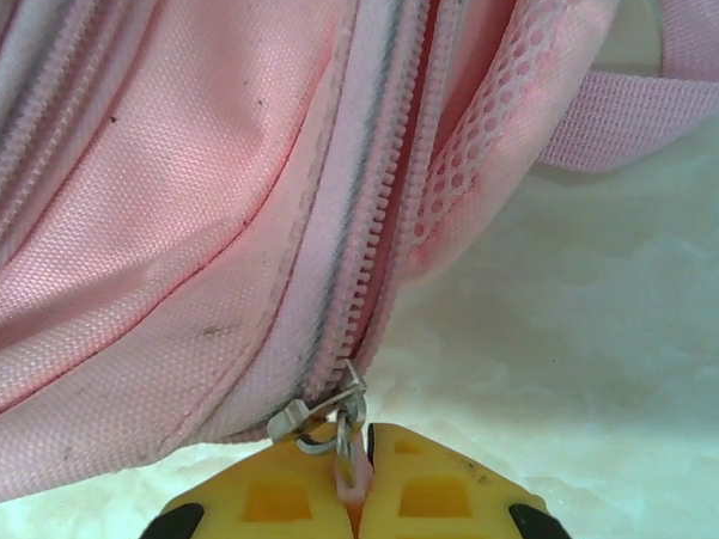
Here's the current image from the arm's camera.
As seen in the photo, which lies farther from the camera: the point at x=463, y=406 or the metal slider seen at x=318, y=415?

The point at x=463, y=406

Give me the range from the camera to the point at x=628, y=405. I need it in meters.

0.126 meters

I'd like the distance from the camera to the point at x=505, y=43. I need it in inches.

4.7 inches

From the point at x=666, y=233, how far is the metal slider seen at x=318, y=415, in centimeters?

10.5 centimeters

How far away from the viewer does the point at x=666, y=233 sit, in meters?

0.126 meters

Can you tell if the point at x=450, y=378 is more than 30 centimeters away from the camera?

No

